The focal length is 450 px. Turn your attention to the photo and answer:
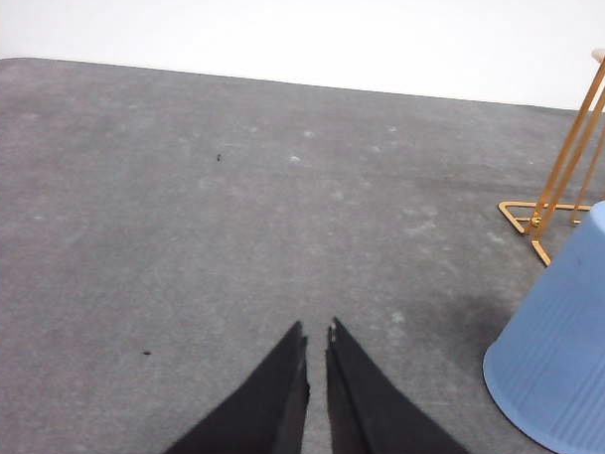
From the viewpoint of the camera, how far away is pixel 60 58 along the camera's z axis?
680mm

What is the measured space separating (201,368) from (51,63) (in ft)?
1.992

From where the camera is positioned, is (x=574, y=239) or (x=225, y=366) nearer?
(x=574, y=239)

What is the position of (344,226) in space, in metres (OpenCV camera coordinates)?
(0.035, -0.001, 0.377)

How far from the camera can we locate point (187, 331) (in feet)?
0.874

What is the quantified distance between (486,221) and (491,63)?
390mm

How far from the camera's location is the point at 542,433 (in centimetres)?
22.6

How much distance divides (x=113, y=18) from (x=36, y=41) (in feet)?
0.401

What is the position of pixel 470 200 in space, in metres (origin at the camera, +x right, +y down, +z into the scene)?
(0.164, -0.026, 0.437)

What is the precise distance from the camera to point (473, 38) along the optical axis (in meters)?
0.664

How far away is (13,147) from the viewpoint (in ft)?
1.431

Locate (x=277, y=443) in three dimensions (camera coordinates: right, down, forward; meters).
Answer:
(-0.004, 0.036, 0.075)

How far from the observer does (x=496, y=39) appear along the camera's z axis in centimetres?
66.4

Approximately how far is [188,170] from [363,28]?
38.0 cm

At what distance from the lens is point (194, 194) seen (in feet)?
1.298

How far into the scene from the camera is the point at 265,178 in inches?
17.10

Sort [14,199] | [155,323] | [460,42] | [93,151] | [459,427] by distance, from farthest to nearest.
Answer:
1. [460,42]
2. [93,151]
3. [14,199]
4. [155,323]
5. [459,427]

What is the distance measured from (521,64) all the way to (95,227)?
2.118 feet

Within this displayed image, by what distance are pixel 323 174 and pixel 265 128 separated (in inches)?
4.93

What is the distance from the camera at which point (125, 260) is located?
0.314 metres

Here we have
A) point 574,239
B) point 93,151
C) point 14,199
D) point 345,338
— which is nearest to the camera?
point 345,338

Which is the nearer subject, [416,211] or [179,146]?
[416,211]

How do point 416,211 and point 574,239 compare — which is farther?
point 416,211
